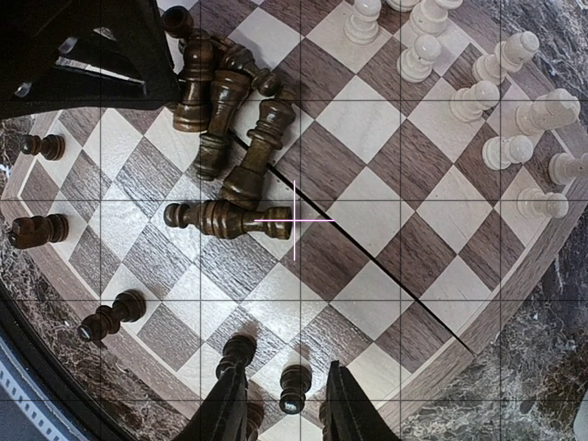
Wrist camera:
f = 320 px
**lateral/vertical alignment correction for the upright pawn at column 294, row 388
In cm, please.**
right: 0.4, down: 3.8

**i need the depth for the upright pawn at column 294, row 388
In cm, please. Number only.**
13.1

